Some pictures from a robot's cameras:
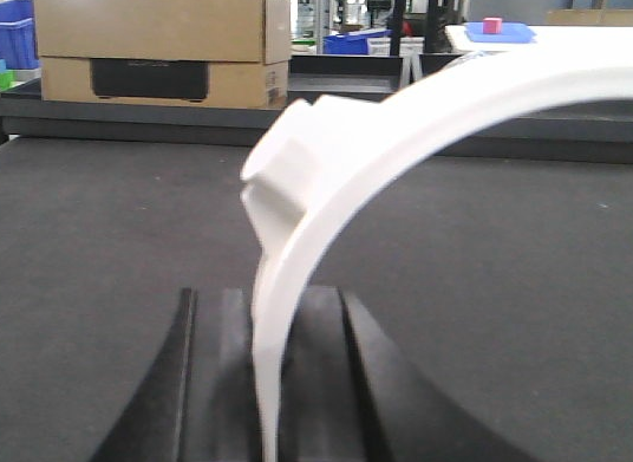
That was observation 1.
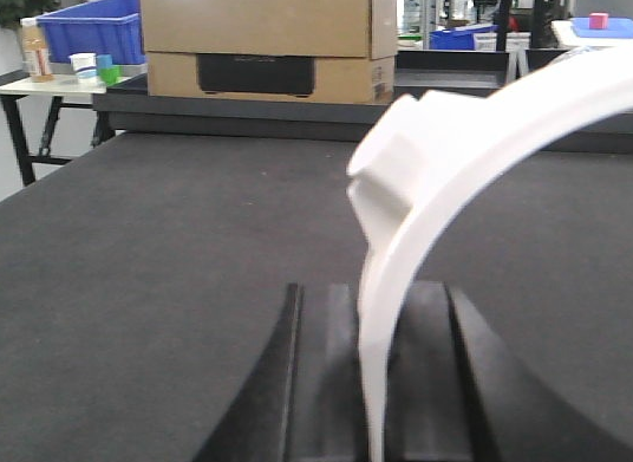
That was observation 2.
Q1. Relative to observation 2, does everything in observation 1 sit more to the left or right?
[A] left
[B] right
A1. [A] left

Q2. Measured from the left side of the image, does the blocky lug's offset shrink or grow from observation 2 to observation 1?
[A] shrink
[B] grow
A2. [A] shrink

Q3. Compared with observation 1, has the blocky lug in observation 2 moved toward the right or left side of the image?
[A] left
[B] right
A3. [B] right

